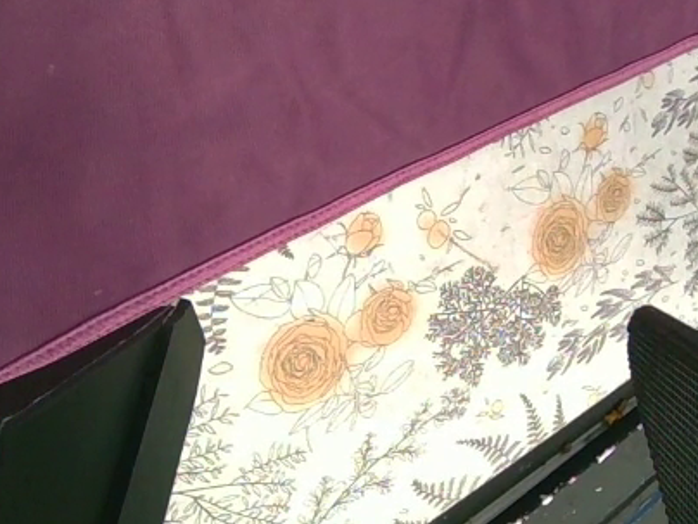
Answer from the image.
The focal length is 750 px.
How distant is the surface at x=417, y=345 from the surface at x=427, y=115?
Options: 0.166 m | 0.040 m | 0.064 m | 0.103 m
0.103 m

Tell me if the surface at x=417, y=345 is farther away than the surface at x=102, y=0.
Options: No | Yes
Yes

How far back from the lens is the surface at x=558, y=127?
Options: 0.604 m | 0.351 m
0.351 m

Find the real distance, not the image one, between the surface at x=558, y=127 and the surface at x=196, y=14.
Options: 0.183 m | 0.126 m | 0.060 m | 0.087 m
0.183 m

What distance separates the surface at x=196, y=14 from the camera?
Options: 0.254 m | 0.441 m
0.254 m

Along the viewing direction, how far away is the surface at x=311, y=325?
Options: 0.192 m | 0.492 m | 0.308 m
0.308 m

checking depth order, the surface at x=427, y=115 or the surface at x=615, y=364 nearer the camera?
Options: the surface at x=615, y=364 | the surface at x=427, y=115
the surface at x=427, y=115

